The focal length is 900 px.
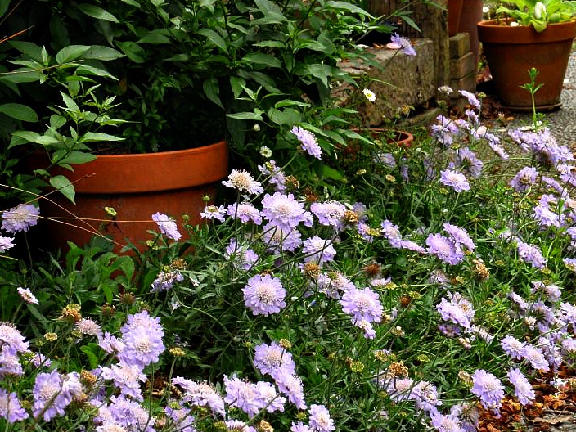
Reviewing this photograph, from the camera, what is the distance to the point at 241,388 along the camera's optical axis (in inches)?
65.7

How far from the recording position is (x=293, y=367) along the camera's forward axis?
6.22 feet

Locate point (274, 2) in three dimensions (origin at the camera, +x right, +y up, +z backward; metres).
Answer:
(-0.04, 0.70, -2.94)

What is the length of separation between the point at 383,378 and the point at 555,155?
4.91ft

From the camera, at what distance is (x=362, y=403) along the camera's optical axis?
81.7 inches

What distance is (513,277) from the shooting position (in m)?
2.97

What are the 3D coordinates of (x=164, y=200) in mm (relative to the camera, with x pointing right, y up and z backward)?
(-365, 47, -2661)

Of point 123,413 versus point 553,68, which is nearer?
point 123,413

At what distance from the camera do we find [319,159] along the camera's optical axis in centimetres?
278

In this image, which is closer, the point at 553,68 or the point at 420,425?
the point at 420,425

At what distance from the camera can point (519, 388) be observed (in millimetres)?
2067

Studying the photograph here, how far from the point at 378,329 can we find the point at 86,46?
43.0 inches

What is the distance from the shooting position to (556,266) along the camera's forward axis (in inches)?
122

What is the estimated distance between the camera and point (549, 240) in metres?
3.40

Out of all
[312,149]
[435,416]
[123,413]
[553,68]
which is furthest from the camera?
[553,68]

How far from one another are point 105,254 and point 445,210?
1.25 m

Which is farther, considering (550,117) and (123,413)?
(550,117)

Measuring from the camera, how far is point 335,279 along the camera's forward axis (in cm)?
209

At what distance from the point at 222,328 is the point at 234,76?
2.90 feet

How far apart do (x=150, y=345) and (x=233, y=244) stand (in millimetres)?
761

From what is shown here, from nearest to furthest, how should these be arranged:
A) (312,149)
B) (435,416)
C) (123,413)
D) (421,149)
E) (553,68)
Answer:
(123,413) < (435,416) < (312,149) < (421,149) < (553,68)

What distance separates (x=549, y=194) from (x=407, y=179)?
0.74 meters

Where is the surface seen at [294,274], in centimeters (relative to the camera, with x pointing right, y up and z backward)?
(2, -16, -239)
